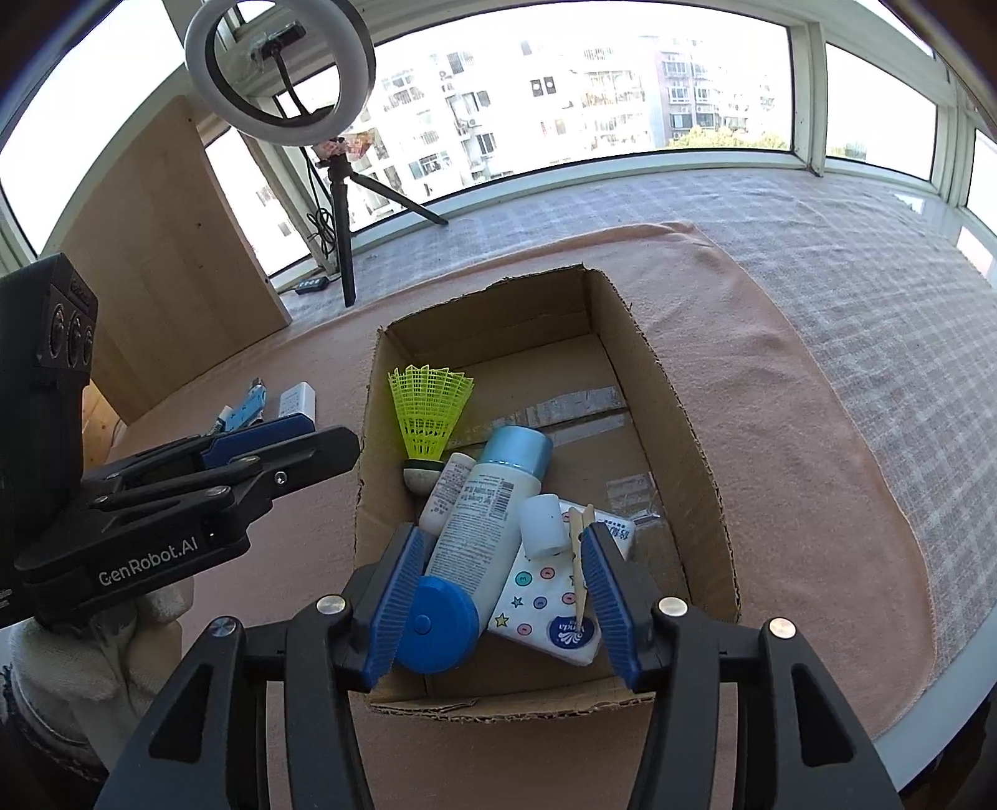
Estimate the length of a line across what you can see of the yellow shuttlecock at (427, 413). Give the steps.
Physical size: about 5.9 cm
Edge pixels: (423, 459), (431, 369)
Size in pixels = sqrt((431 - 423)^2 + (459 - 369)^2) = 90 px
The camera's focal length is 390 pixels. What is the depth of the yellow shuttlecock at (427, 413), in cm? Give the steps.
Distance = focal length * physical size / size in pixels = 390 * 5.9 / 90 = 25.6 cm
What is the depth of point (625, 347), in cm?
23.6
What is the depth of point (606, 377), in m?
0.268
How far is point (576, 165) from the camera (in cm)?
49.6
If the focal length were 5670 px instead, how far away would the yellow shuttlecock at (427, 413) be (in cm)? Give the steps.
Distance = focal length * physical size / size in pixels = 5670 * 5.9 / 90 = 371.7 cm
